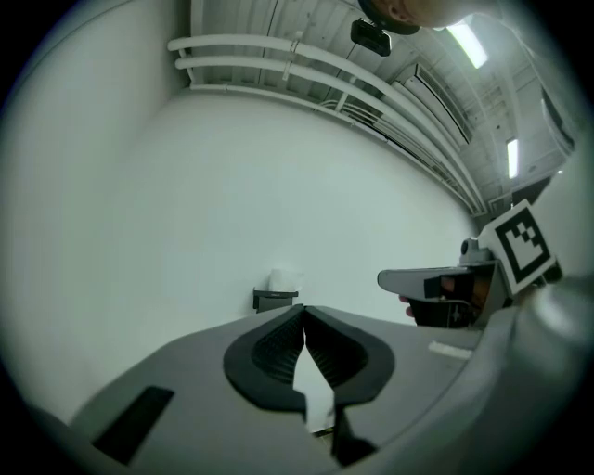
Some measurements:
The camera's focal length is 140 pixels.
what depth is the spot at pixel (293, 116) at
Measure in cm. Its depth is about 92.0 cm.
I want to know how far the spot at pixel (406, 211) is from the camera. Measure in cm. 104.1 cm or so.
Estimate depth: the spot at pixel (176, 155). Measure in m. I'd say 0.603 m.
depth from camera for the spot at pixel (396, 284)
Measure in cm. Roughly 12.9 cm.
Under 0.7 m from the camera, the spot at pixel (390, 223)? No
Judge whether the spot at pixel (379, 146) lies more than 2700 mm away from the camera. No
